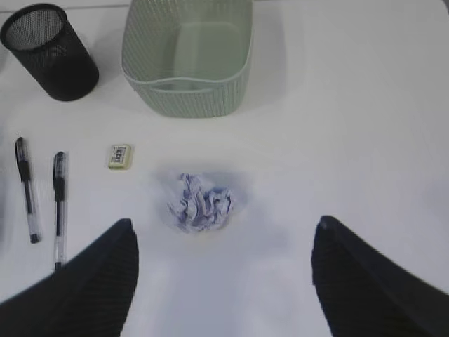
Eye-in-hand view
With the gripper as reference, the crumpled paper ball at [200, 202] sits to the left.
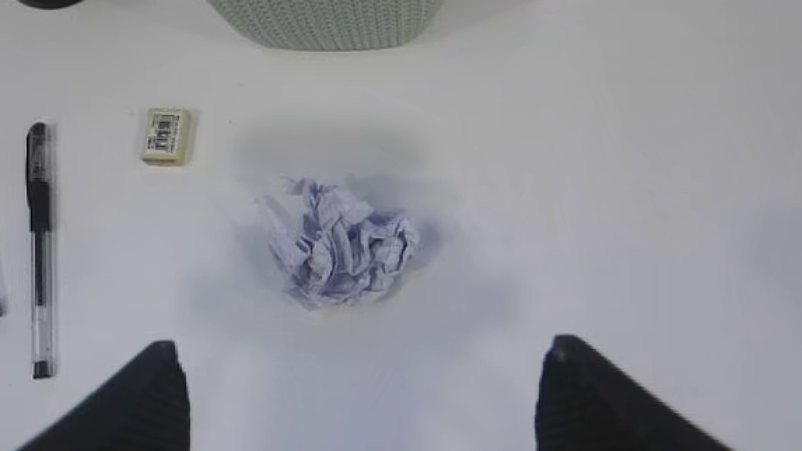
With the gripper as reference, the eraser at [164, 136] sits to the left.
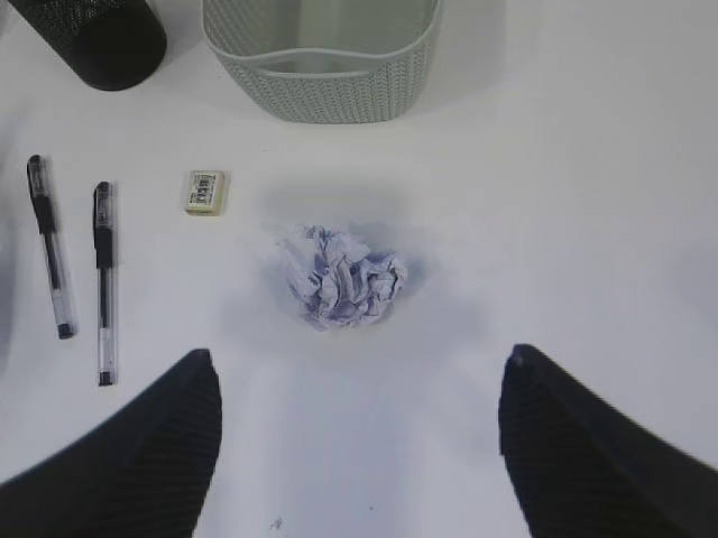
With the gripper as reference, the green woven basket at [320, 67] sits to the left.
